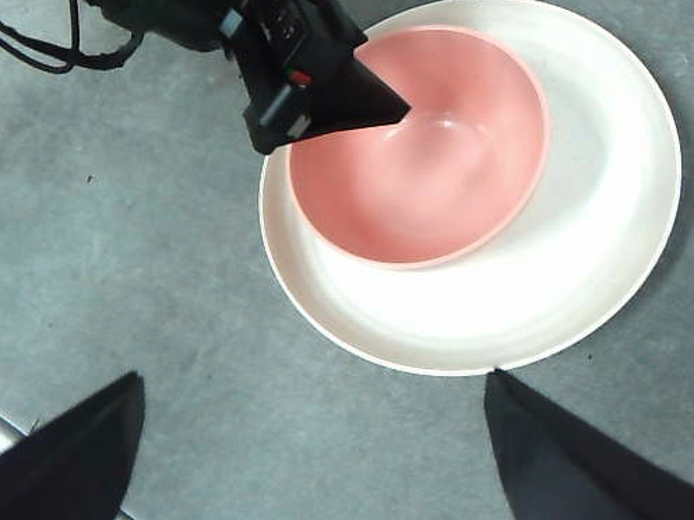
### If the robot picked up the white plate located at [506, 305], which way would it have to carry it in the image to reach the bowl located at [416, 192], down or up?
up

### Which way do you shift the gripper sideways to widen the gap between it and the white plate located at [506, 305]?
left

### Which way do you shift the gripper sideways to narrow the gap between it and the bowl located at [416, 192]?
right

